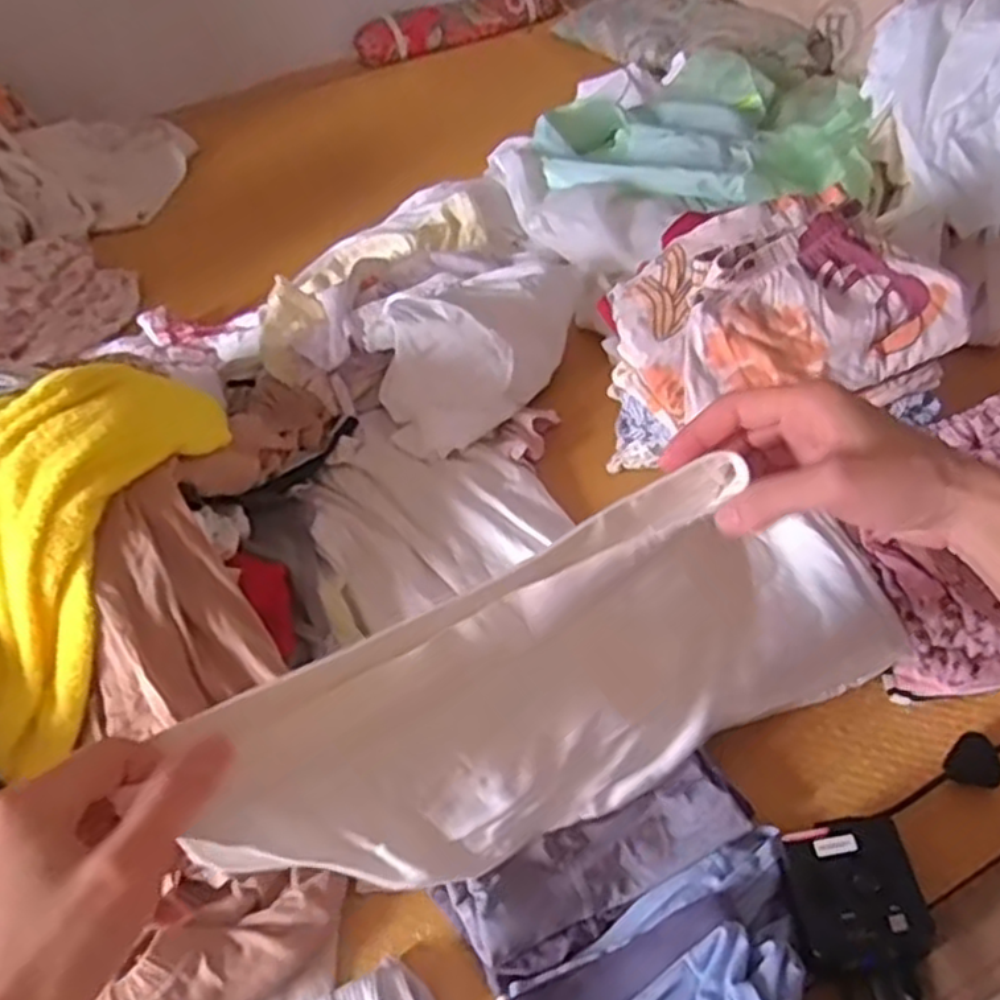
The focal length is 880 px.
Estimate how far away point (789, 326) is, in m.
0.719
